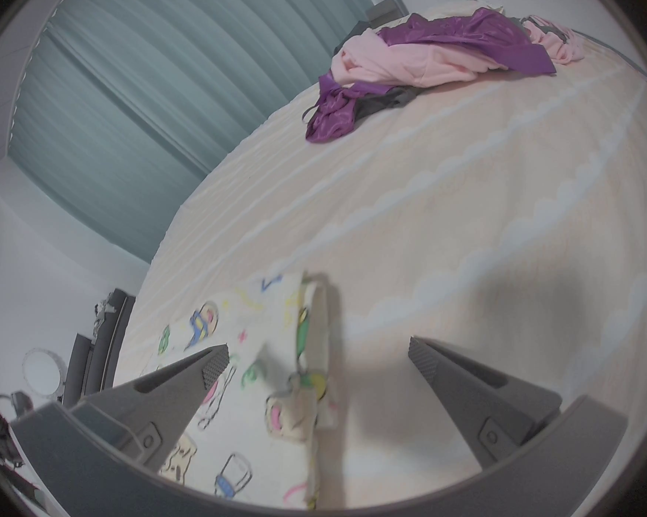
### Which is closer to the camera if you compare the point at (157, 235) and the point at (458, 178)?
The point at (458, 178)

### Which is closer to the camera if you compare the point at (364, 256) and the point at (253, 200)?
The point at (364, 256)

### Which is closer to the camera if you compare the point at (337, 426) and the point at (410, 246)?
The point at (337, 426)

### How far does the point at (241, 108) lie from the point of view of this shot?
1.033m

### How far are the point at (458, 178) and the point at (241, 108) from each other?
1.493m

### Distance between the point at (364, 256) and the point at (337, 426) please
0.107m

